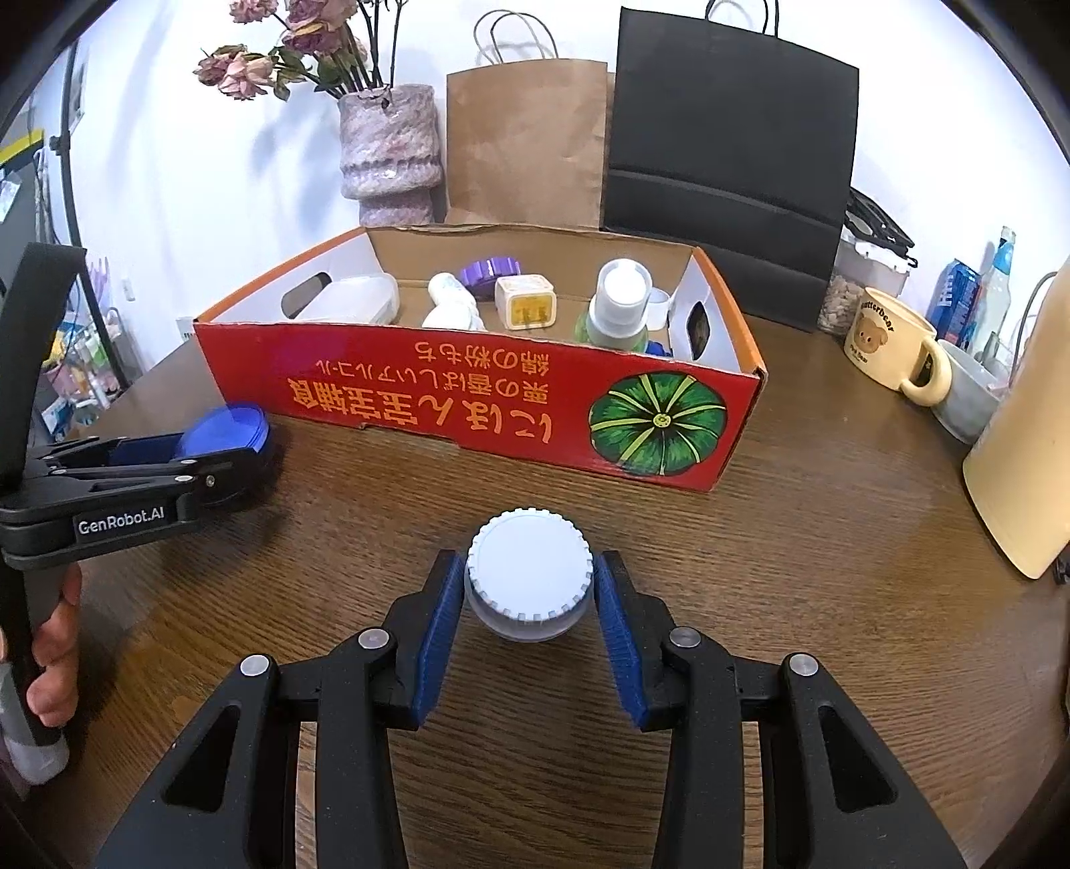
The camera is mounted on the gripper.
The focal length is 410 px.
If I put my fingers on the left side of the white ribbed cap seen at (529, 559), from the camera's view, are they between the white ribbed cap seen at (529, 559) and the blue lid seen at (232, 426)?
Yes.
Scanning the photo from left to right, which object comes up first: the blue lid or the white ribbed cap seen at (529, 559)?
The blue lid.
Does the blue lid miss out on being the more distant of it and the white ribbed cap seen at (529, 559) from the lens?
No.
